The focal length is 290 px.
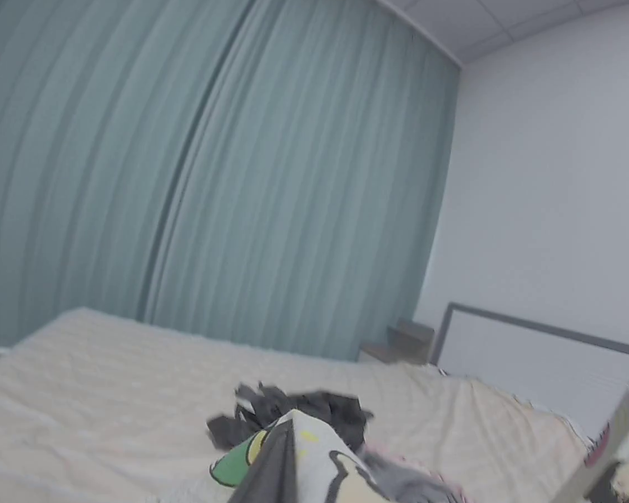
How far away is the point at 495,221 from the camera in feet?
5.41

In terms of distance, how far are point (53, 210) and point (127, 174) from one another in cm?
40.8

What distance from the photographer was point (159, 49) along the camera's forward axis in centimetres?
121.2

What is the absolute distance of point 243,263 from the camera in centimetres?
146.1

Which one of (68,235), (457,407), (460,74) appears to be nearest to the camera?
(457,407)

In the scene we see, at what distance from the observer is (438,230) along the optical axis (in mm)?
2077

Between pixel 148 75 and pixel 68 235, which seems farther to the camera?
pixel 148 75

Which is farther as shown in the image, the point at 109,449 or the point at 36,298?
the point at 36,298

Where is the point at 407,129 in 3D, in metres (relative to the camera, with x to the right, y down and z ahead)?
(0.663, -0.867, 1.930)

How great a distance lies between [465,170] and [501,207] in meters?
0.47

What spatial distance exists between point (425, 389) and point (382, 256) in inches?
36.00

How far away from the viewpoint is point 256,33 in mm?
1432

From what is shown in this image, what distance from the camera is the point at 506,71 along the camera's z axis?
69.79 inches

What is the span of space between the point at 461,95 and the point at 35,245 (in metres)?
3.11

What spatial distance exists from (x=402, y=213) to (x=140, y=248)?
1605 millimetres

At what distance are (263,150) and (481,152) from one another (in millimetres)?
1528

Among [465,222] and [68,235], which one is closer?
[68,235]

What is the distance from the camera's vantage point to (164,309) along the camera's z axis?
50.77 inches

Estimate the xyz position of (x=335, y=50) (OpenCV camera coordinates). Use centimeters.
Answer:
(14.4, -130.3, 166.1)

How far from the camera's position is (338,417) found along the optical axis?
553mm

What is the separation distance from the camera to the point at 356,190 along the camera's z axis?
1749 mm

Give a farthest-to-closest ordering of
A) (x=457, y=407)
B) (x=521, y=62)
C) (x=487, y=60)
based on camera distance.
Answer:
(x=487, y=60) → (x=521, y=62) → (x=457, y=407)

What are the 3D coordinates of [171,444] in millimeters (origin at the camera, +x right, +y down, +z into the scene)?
(-267, 359, 429)
